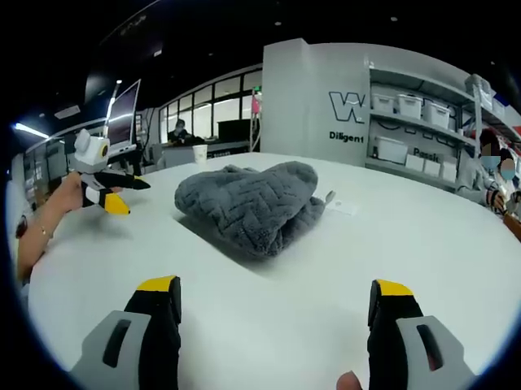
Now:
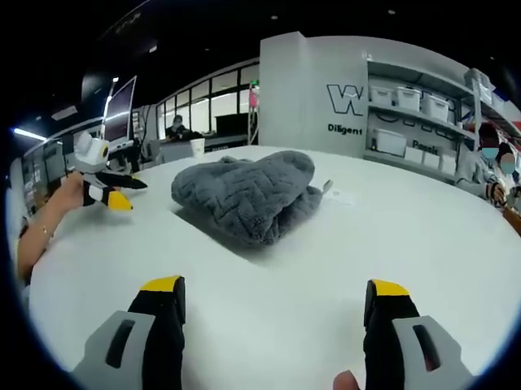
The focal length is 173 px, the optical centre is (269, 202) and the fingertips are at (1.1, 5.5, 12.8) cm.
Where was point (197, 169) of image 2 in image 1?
[200, 178]
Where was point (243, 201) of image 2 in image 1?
[248, 213]
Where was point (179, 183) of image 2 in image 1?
[183, 191]
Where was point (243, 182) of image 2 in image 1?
[248, 193]
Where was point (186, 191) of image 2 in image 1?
[189, 200]
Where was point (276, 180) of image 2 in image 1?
[281, 193]
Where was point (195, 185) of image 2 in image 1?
[199, 194]
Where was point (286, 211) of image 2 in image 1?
[290, 223]
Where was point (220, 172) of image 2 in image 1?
[224, 182]
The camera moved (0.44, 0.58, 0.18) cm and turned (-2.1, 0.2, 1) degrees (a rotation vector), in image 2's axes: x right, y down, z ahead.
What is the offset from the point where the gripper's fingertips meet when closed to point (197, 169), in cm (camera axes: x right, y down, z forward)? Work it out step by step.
Same point in image 1: (200, 178)
Lens distortion: small
Corrected for the turn = (200, 178) rotated by (2.1, -0.2, -1) degrees = (198, 173)
Parallax in y = 173 - 169 = 4 px, too small to triangulate
Depth by eye: about 24.6 cm
Right of the camera: about -11.1 cm
Down from the camera: about -5.2 cm
Offset = (right, down, depth) - fingertips = (-11.1, -5.2, 24.6) - (1.1, 5.5, 12.8) = (-12.2, -10.7, 11.8) cm
Would closing now pinch that exact spot? no
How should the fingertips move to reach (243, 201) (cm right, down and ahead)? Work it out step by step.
Same point in image 1: (248, 213)
Lens distortion: small
Corrected for the turn = (248, 213) rotated by (2.1, -0.2, -1) degrees = (248, 207)
Parallax in y = 207 - 201 = 6 px, too small to triangulate
Depth by eye: about 17.1 cm
Right of the camera = (x - centre x) * depth / focal length = (243 - 269) * 17.1 / 173 = -2.6 cm
Down from the camera = (y - centre y) * depth / focal length = (201 - 202) * 17.1 / 173 = -0.1 cm
Offset = (right, down, depth) - fingertips = (-2.6, -0.1, 17.1) - (1.1, 5.5, 12.8) = (-3.7, -5.6, 4.3) cm
Would closing now pinch that exact spot? no
